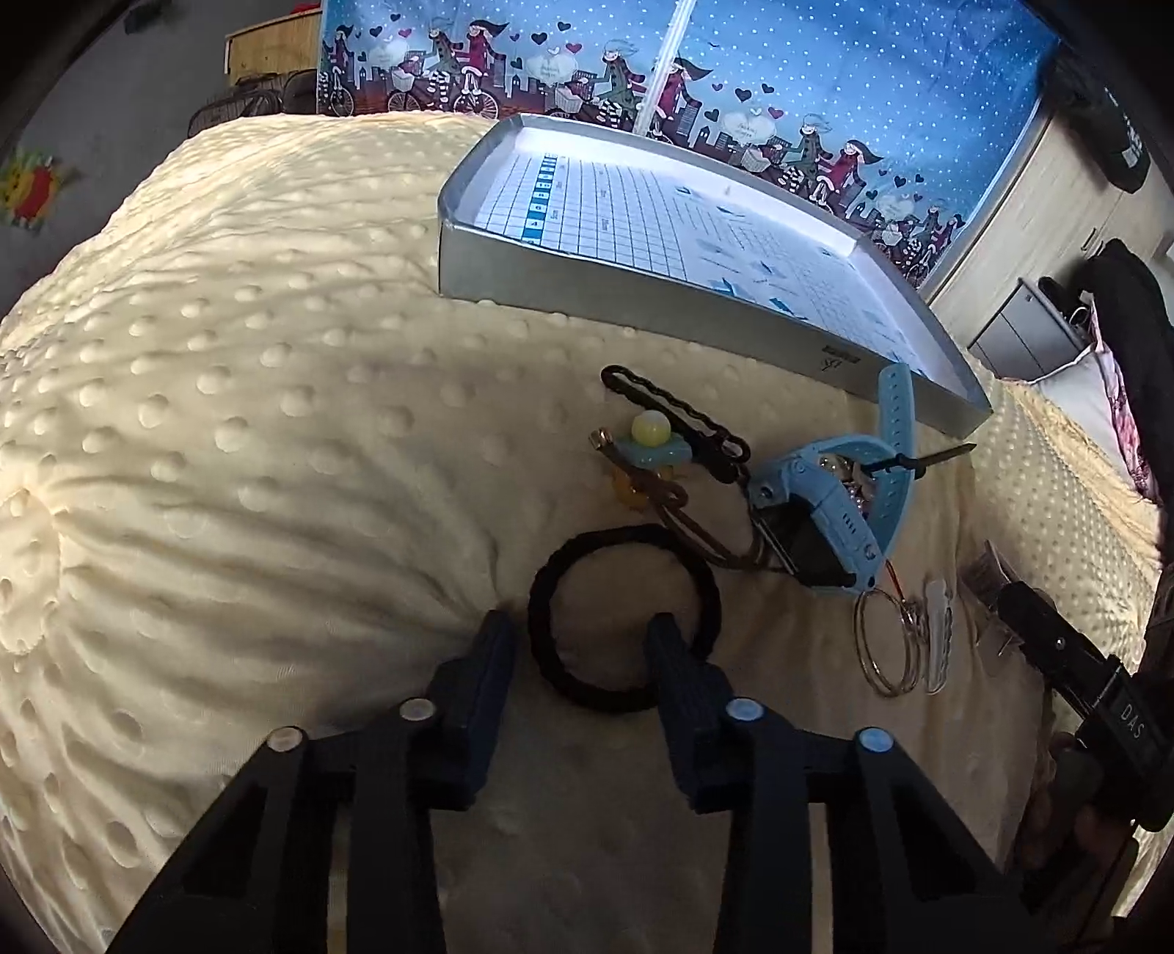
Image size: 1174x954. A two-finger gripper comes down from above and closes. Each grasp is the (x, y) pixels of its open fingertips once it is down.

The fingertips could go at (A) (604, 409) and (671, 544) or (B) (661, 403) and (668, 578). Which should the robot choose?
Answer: A

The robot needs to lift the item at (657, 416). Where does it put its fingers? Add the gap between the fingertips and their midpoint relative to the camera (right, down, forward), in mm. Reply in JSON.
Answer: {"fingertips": [[566, 459], [693, 473]], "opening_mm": 45, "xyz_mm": [17, -14, 135]}

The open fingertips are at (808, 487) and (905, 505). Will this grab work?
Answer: No

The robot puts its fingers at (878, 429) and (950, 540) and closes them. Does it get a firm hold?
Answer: No

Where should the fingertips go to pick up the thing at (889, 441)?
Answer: [[813, 432], [903, 553]]

